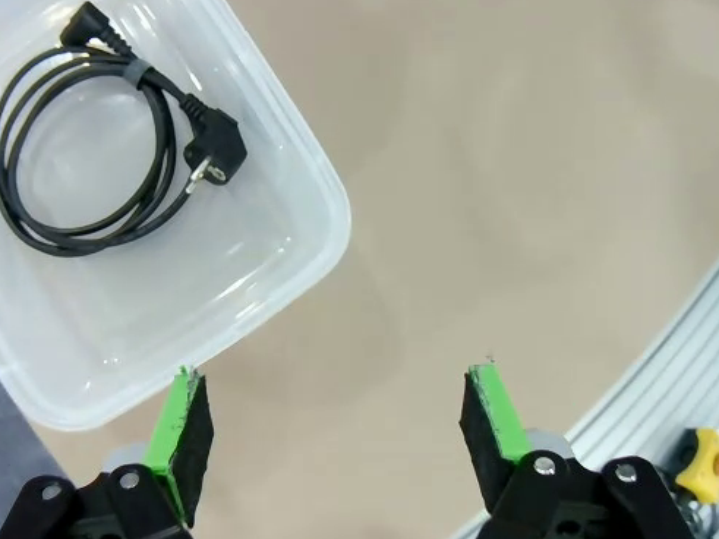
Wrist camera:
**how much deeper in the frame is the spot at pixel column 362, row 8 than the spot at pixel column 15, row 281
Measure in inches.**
That's about 4.2 inches.

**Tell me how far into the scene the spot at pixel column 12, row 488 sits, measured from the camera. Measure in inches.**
About 42.9 inches.

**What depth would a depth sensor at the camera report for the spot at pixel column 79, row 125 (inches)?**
13.5 inches.

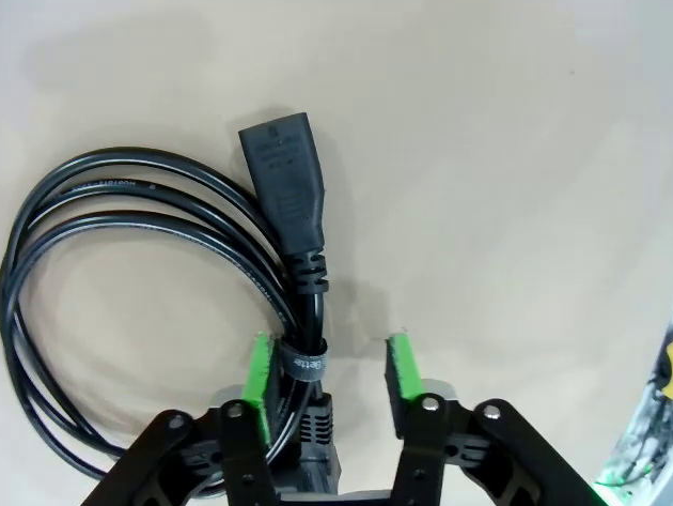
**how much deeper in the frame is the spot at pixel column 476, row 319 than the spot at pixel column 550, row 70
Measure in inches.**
That's about 1.3 inches.

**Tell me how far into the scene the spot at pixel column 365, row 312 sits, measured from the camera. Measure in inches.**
About 6.2 inches.

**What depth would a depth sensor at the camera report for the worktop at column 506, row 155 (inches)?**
5.7 inches.

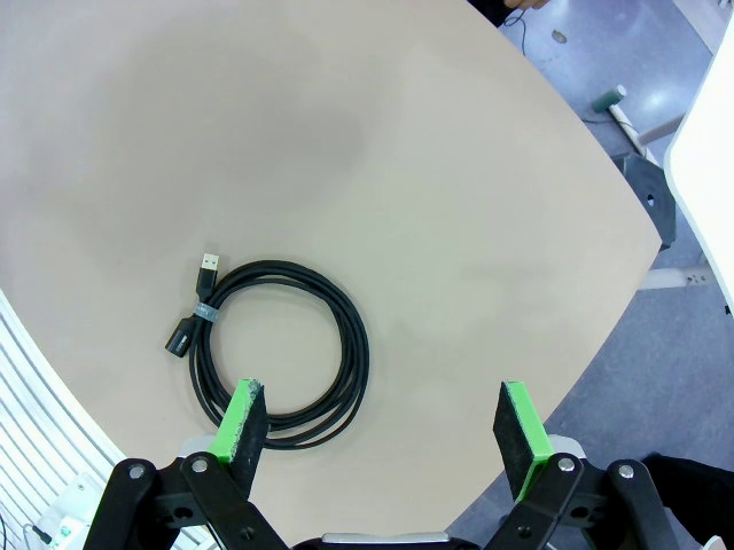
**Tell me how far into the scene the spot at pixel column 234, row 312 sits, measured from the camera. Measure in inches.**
About 13.4 inches.

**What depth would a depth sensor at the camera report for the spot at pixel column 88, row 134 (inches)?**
12.6 inches.

